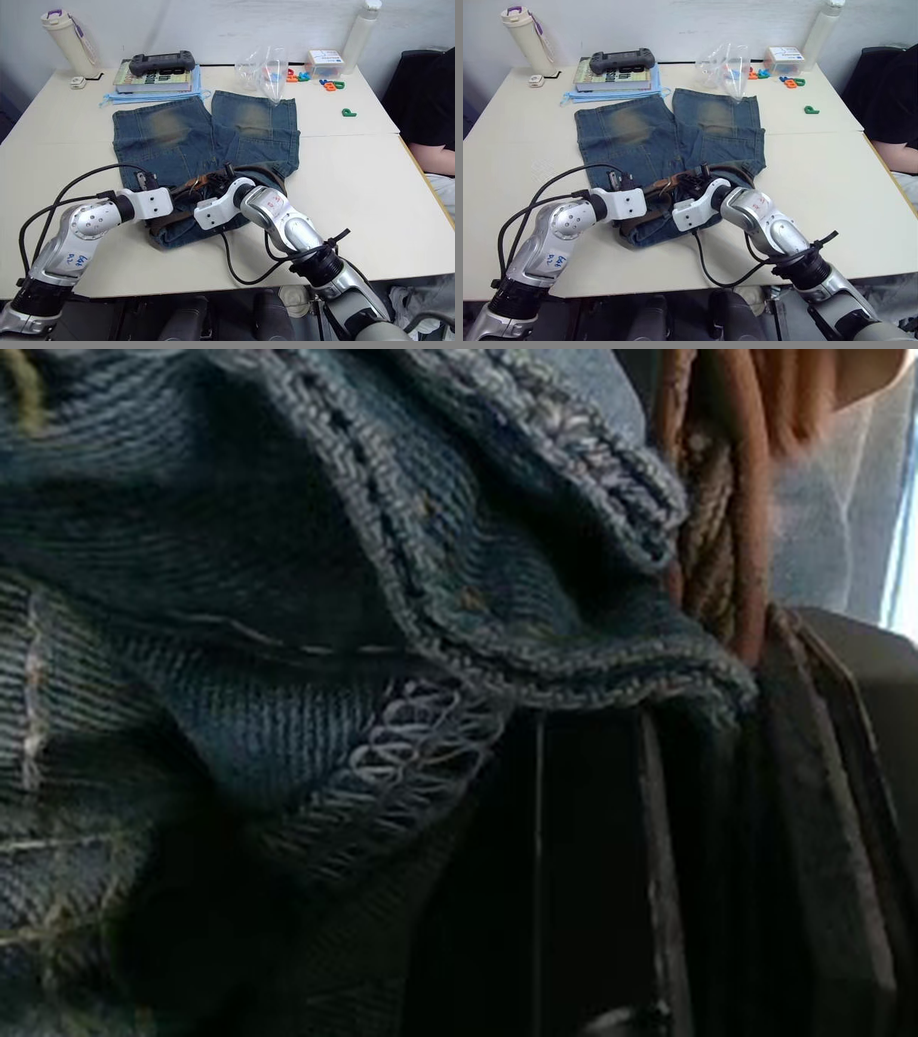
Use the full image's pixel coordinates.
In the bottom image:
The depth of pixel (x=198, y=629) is 0.08 meters.
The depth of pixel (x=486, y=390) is 0.07 meters.
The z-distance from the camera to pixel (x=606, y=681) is 0.07 meters.
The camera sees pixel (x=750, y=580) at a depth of 0.08 meters.
